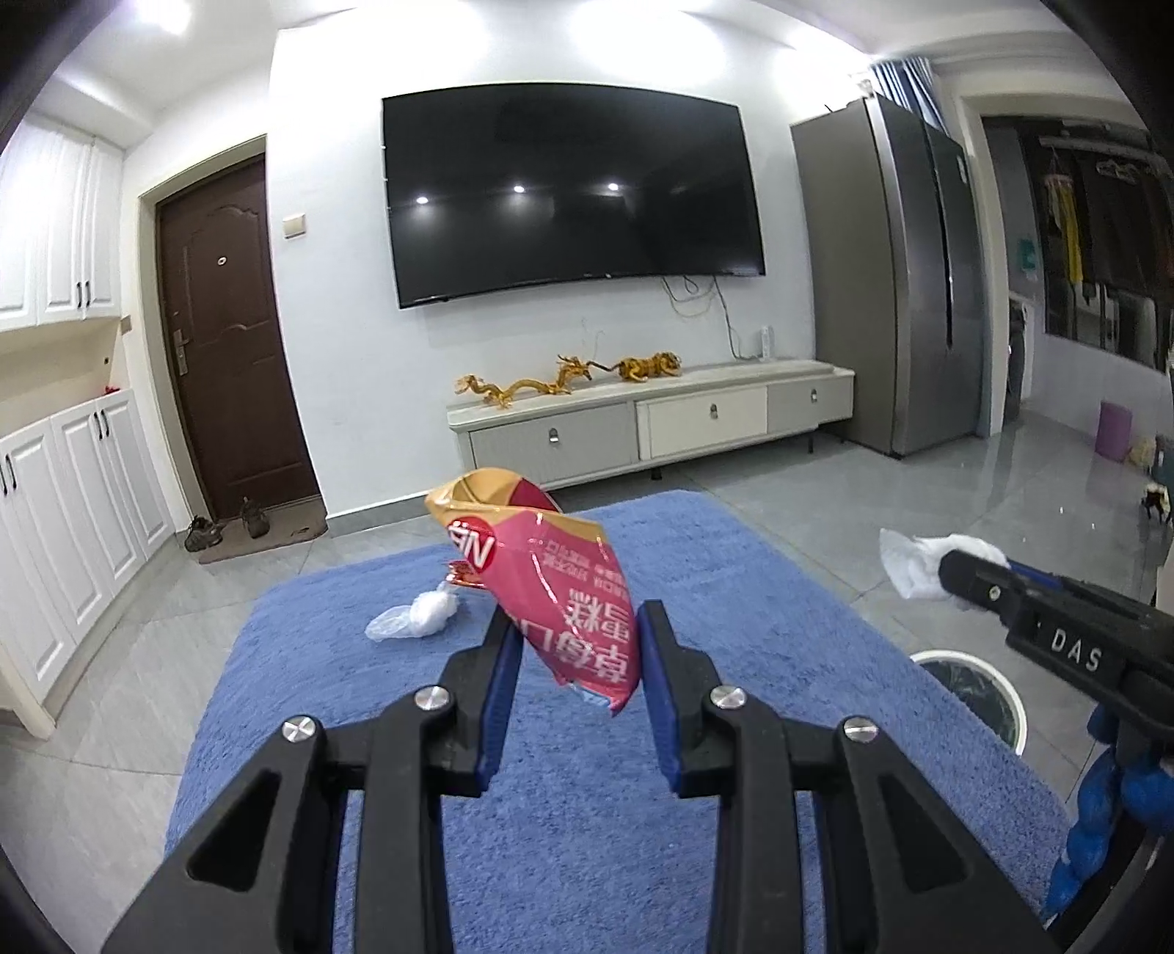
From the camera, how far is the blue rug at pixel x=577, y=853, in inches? Looks like 7.2 in.
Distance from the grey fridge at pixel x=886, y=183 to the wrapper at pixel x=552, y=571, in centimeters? They're about 216.0 cm apart.
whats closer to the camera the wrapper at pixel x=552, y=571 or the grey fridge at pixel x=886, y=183 That would be the wrapper.
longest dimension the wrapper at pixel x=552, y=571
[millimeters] I'd guess 68 mm.
